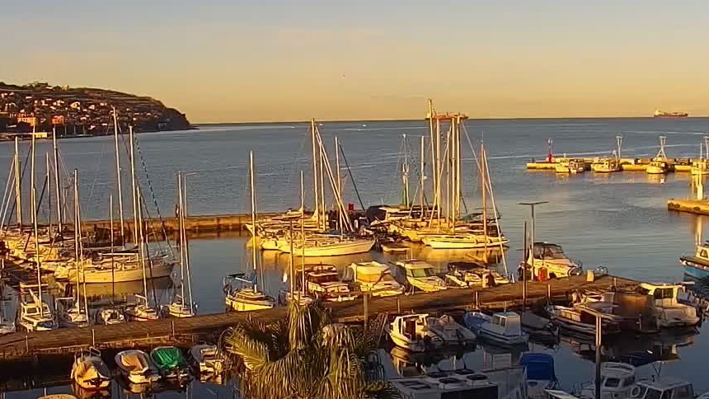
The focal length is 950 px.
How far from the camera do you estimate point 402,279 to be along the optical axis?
45.7 meters

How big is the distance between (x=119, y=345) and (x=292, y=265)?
7.75m

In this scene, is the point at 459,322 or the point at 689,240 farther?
the point at 689,240

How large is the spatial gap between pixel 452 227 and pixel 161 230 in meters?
21.1

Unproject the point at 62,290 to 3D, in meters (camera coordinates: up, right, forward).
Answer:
(-4.51, -14.47, 46.37)

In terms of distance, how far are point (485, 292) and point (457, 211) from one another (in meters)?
22.7

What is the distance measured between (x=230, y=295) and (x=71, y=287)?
1129cm

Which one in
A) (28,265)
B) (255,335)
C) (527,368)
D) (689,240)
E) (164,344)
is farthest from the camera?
(689,240)

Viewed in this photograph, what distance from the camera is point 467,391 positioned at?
813 inches

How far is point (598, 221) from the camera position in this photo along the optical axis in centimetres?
7199

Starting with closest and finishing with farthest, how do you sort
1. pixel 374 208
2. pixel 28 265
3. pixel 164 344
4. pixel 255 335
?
pixel 255 335
pixel 164 344
pixel 28 265
pixel 374 208

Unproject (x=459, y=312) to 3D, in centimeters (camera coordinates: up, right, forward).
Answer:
(-449, 415, 3761)

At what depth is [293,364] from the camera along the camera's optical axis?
29.5 feet

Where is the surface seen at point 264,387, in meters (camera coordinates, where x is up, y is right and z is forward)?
(-1.80, -0.87, 9.05)

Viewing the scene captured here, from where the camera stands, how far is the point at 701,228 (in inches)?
2586

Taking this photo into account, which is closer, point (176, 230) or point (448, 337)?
point (448, 337)

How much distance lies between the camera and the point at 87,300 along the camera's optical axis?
4415cm

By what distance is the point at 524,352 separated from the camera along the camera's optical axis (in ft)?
108

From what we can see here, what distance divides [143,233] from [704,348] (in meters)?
35.1

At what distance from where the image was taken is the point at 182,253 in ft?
145

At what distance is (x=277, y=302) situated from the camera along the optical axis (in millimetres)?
40449

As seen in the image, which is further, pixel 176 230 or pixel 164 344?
pixel 176 230

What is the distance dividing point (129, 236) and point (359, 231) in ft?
55.8
